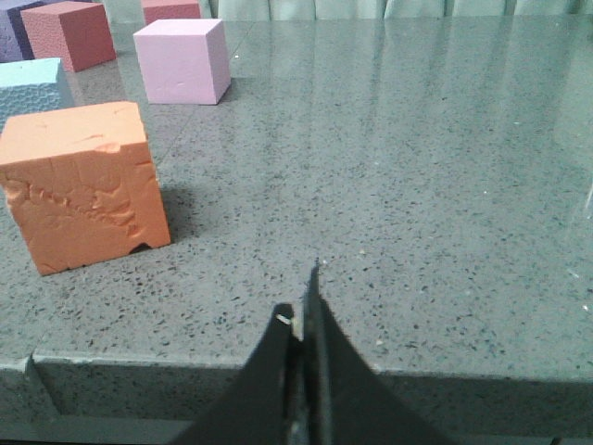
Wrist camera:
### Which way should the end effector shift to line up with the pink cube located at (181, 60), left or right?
Left.

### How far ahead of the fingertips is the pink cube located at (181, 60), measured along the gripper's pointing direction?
Around 12 inches.

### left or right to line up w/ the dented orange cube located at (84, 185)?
Left.

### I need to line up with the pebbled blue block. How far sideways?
Left by 7 inches.

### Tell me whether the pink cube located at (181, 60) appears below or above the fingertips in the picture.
Above.

